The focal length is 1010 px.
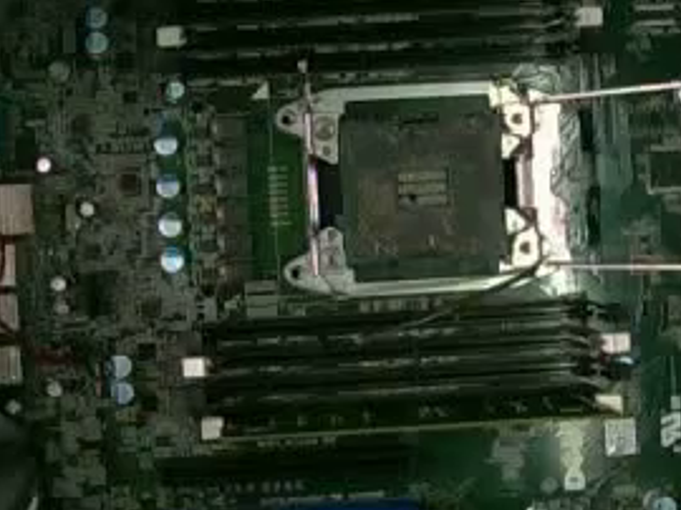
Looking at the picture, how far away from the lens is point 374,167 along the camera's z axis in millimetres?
365

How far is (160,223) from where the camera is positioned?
1.142ft

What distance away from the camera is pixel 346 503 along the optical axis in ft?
1.222

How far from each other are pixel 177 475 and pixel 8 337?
0.078 meters

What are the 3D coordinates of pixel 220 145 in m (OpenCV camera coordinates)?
(-0.043, -0.039, 0.353)

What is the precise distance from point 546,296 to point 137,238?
14.9cm

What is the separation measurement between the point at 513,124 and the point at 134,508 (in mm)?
193

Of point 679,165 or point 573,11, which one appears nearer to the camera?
point 573,11

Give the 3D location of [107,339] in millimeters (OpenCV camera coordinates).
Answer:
(-84, 30, 355)

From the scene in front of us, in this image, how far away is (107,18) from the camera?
1.137 ft

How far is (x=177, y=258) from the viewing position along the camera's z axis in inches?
13.77

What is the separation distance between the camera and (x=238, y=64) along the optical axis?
355mm

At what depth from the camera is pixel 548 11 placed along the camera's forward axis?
0.370m

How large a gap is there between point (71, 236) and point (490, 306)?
15.3 centimetres

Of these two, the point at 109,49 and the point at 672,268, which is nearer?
the point at 109,49

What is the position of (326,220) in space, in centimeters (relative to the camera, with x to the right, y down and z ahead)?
(-0.6, -1.3, 36.4)

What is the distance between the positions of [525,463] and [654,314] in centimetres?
7.2

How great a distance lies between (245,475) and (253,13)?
165 millimetres

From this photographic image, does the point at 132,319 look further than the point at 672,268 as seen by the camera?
No

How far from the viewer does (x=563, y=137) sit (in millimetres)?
376

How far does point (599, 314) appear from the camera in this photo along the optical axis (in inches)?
14.76
